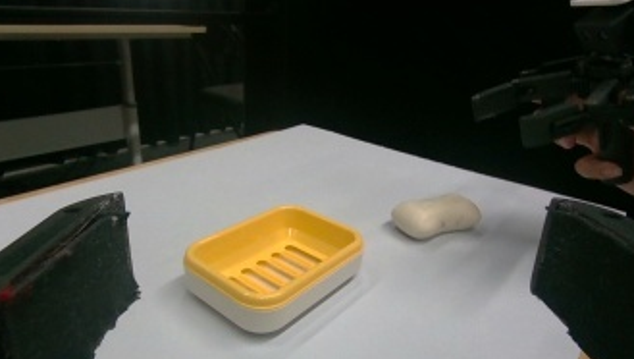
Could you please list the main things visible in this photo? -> Soap dish, bar of soap, table, black grippers
How far off is the soap dish at <276, 263> from whoever took this picture? [millimeters] -> The distance between the camera and the soap dish at <276, 263> comes out to 341 millimeters.
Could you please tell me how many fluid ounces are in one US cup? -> There are 8 US fluid ounces in one US cup.
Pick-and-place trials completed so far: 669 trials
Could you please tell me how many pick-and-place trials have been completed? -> 669 trials
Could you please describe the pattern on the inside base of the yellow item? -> It has a row of long, rounded slots.
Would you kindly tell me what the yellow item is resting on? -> A white surface
Estimate depth: the spot at pixel <195, 91>. [millimeters] -> The estimated depth of the spot at pixel <195, 91> from the camera is 2357 millimeters.
Camera-to-soap bar at <438, 215> range? [millimeters] -> Along the camera's viewing axis, the soap bar at <438, 215> is 416 millimeters out.
